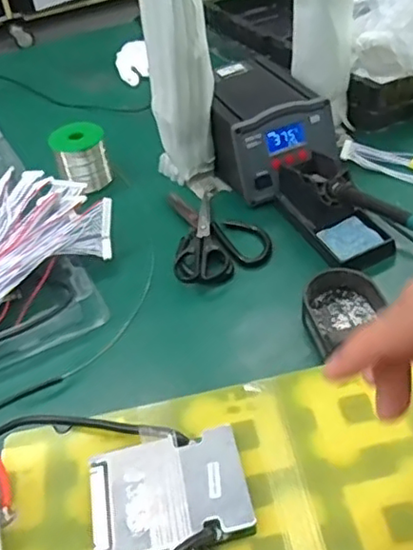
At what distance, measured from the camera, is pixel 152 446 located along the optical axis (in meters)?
0.346

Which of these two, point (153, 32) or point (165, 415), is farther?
point (153, 32)

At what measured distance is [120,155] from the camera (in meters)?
0.883

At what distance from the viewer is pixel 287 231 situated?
0.706 metres

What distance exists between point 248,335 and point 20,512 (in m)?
0.318

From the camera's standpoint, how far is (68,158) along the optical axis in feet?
2.537

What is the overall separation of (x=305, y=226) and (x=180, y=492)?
16.26 inches

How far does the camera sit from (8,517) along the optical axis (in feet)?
1.101

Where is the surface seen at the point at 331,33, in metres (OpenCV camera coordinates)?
(0.157, -0.302, 0.746)

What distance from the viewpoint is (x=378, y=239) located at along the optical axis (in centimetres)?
64.6

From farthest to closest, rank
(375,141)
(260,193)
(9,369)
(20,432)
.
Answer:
(375,141) > (260,193) > (9,369) > (20,432)

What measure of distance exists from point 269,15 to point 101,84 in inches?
15.52

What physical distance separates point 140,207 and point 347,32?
0.347 meters

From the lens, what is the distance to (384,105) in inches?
32.41

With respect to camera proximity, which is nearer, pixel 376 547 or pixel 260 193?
pixel 376 547

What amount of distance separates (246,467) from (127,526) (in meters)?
0.070

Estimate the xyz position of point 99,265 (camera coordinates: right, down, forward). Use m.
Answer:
(-0.118, -0.011, 0.688)

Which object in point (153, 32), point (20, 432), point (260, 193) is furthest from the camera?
point (260, 193)

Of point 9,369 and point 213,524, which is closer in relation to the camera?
point 213,524

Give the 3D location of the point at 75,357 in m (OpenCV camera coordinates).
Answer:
(-0.126, 0.079, 0.607)

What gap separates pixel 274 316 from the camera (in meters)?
0.628

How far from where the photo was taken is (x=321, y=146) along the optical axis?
738mm

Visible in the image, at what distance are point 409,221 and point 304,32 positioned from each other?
34.8 centimetres
